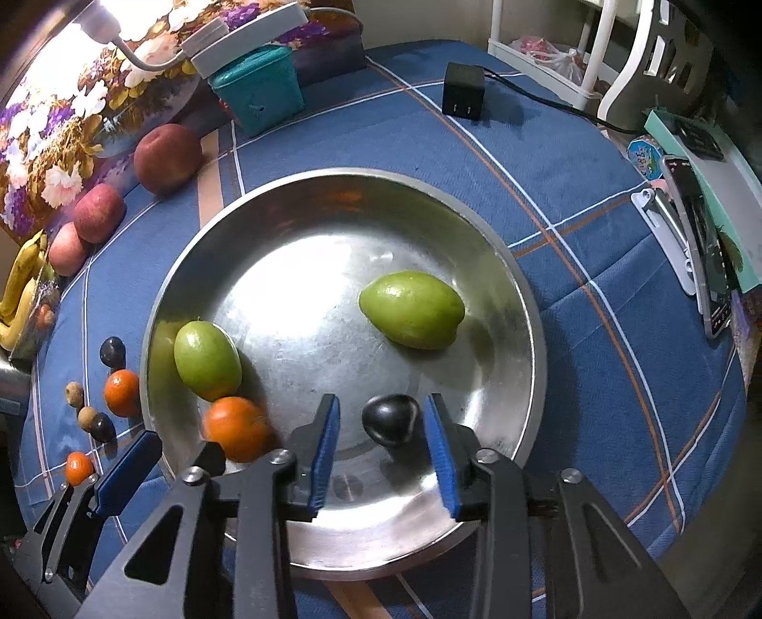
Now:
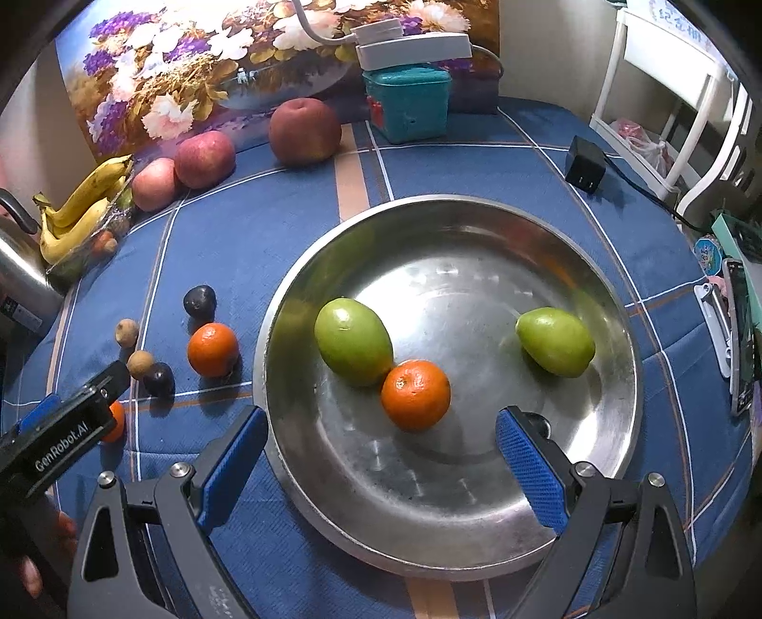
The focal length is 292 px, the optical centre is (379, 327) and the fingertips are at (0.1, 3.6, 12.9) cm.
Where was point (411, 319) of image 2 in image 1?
[266, 320]
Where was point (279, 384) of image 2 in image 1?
[165, 412]
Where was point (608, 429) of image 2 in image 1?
[507, 397]
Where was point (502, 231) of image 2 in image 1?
[350, 196]
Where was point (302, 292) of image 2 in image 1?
[168, 322]
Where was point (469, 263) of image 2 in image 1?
[320, 241]
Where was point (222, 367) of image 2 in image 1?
[133, 407]
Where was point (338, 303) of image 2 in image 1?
[186, 328]
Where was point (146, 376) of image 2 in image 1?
[91, 428]
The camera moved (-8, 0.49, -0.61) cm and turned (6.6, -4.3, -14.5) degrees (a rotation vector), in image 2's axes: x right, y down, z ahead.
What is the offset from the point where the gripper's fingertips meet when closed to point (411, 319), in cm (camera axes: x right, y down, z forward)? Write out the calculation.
Match in image 1: (266, 320)
Lens distortion: small
With the camera's turn undone = (266, 320) rotated by (-6.6, 4.3, 14.5) degrees = (291, 328)
Disparity in x = 291 - 411 = -120 px
Pixels from centre = 291 - 379 = -88 px
Depth = (focal length * move right - pixels from centre * move ahead) / disparity = (292 * (-8) - (-88) * (-0.61)) / (-120) = (-2336 - 53.68) / (-120) = -2389.68 / (-120) = 19.9 cm
Right of the camera = (x - centre x) * depth / focal length = (411 - 379) * 19.9 / 292 = 2.2 cm
Down from the camera = (y - centre y) * depth / focal length = (319 - 327) * 19.9 / 292 = -0.5 cm
From the fingertips = (right, down, depth) - fingertips = (2.2, -0.5, 19.9) - (0.1, 3.6, 12.9) = (2.1, -4.1, 7.0) cm
Is that point where the fingertips would close? no
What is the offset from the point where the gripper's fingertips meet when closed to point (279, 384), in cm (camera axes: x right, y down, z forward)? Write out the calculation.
Match in image 1: (165, 412)
Lens distortion: too large to triangulate
Depth: about 15.4 cm
Right of the camera: about -5.6 cm
Down from the camera: about 3.2 cm
From the fingertips = (right, down, depth) - fingertips = (-5.6, 3.2, 15.4) - (0.1, 3.6, 12.9) = (-5.7, -0.4, 2.5) cm
Is that point where the fingertips would close? no
